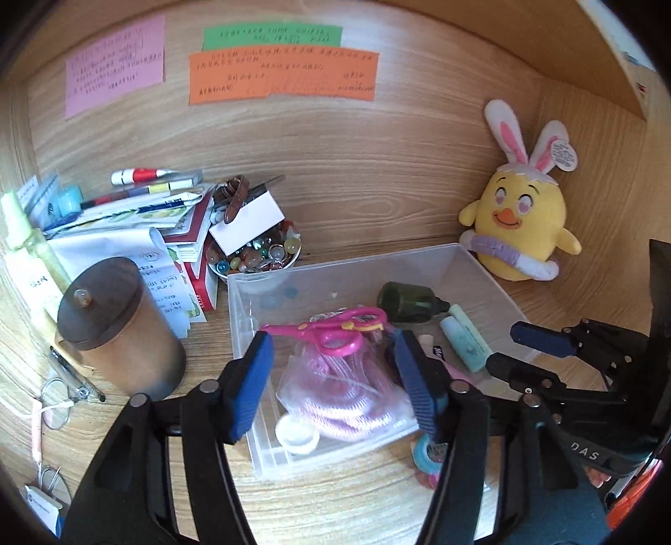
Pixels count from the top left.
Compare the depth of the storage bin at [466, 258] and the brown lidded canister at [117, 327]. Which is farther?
the storage bin
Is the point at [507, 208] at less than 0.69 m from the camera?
yes
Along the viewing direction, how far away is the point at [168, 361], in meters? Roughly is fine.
0.18 m
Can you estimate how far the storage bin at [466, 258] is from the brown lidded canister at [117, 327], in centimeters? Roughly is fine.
33 cm
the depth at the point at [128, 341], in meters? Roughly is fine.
0.13 m
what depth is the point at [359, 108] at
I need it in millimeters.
258 mm
